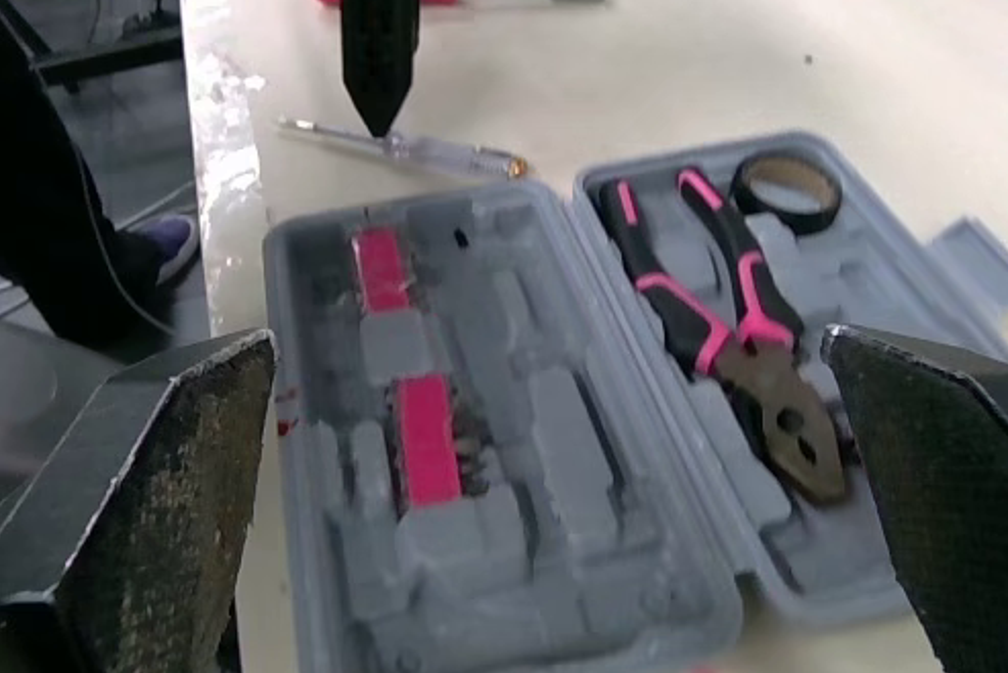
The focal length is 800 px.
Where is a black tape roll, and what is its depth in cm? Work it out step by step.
Pixel: (771, 170)
Edge pixels: (739, 169), (837, 210)
Apparent size = sqrt((837 - 739)^2 + (210 - 169)^2) = 106 px
Real size ≈ 4.2 cm
Depth = focal length * real size / apparent size = 800 * 4.2 / 106 = 31.7 cm
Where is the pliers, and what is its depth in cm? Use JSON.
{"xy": [782, 412], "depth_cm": 26.0}
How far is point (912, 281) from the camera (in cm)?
29.1
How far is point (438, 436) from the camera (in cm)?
25.7
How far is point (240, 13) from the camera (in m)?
0.486
